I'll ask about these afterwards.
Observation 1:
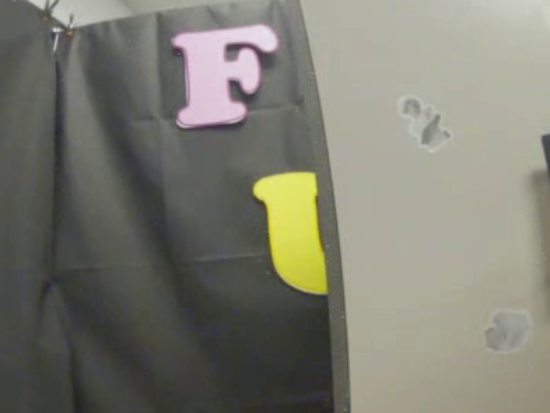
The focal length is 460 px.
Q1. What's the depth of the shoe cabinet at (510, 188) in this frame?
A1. The estimated depth of the shoe cabinet at (510, 188) from the camera is 36.2 cm.

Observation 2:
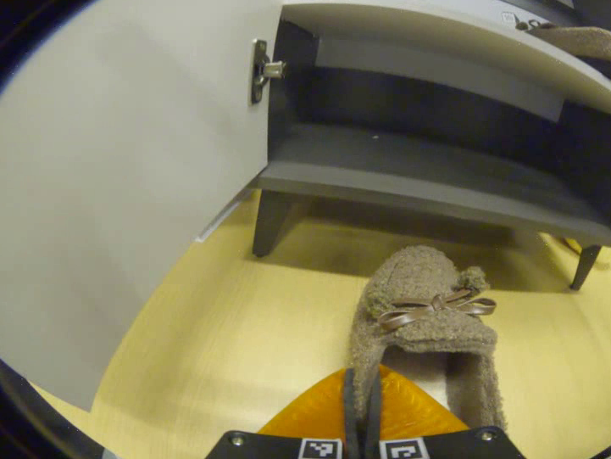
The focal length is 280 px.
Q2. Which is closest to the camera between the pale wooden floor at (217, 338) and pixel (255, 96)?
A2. The pale wooden floor at (217, 338) and pixel (255, 96) differ in depth, and the closer of them is pixel (255, 96).

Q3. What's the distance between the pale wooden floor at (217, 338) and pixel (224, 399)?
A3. The estimated distance from pixel (224, 399) to the pale wooden floor at (217, 338) is 6.5 cm.

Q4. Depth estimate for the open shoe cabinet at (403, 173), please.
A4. The image puts the open shoe cabinet at (403, 173) at a depth of 23.6 cm.

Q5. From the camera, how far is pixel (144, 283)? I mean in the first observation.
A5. Pixel (144, 283) lies at roughly 102.0 cm from the camera.

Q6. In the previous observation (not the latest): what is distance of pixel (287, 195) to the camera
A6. Looking through the camera, pixel (287, 195) is about 106.6 cm away.

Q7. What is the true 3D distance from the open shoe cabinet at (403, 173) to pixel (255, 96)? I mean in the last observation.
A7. Taking depth into account, the open shoe cabinet at (403, 173) and pixel (255, 96) are 15.3 cm apart.

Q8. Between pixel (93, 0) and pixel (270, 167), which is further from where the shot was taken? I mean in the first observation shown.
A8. Of pixel (270, 167) and pixel (93, 0), the more remote from the camera is pixel (93, 0).

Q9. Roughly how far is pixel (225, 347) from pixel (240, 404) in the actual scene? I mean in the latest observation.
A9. The vector from pixel (225, 347) to pixel (240, 404) has a length of 6.1 cm.

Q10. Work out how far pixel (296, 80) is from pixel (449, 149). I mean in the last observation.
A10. The Euclidean distance from pixel (296, 80) to pixel (449, 149) measures 22.9 cm.

